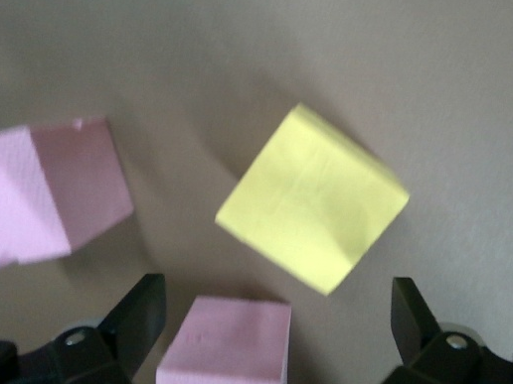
<question>To put the yellow block at (314,200) on the opposite side of the pale pink block at (231,340) in the camera's view, should it be moved left or right?</question>
<answer>left</answer>
<question>Starting a slow downward pan at the top of the picture, which would a viewer see before the other: the pale pink block at (231,340) or the yellow block at (314,200)?</question>
<answer>the yellow block</answer>
<question>Moving a pointer leftward across the image, is the pale pink block at (231,340) reached after the yellow block at (314,200)?</question>
<answer>yes</answer>
